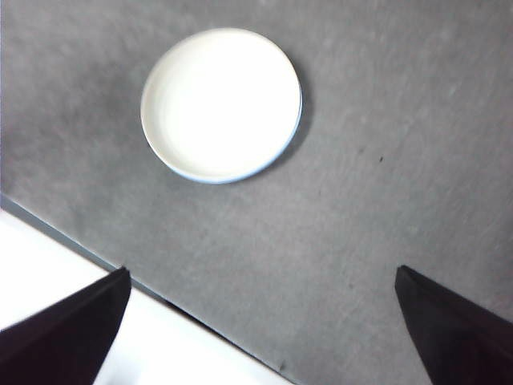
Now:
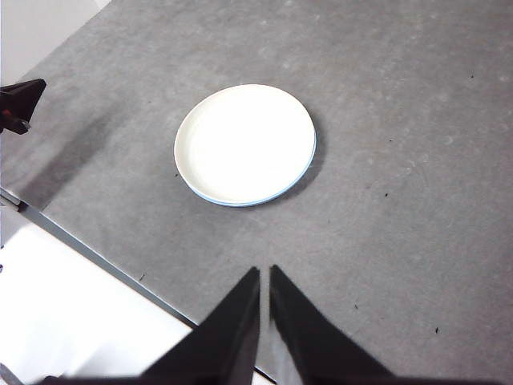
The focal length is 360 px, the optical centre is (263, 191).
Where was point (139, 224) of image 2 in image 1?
[113, 204]
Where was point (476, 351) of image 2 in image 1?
hidden
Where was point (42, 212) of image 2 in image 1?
[7, 195]
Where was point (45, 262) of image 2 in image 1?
[19, 252]
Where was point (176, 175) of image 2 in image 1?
[148, 146]
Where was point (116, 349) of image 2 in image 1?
hidden
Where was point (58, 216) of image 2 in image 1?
[24, 199]
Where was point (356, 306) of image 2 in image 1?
[350, 286]
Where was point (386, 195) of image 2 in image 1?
[381, 159]
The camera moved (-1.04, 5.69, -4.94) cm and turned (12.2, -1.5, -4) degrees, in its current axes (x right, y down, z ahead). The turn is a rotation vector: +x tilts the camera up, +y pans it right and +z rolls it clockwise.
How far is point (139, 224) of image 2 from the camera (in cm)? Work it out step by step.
Match in image 1: (113, 204)
Lens distortion: small
Corrected for the turn = (113, 204) rotated by (-12.2, 1.5, 4) degrees = (117, 271)
Parallax in y = 271 − 224 = 47 px
Pixels from centre = 271 − 191 = 80 px
Depth = (focal length × move down − pixels from centre × move ahead) / parallax = (360 × 5.69 − 80 × (-4.94)) / 47 = (2048.4 − (-395.2)) / 47 = 2443.6 / 47 = 52.0 cm
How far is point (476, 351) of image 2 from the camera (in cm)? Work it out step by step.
Match in image 1: hidden, so can't triangulate
Depth by eye ≈ 35.4 cm
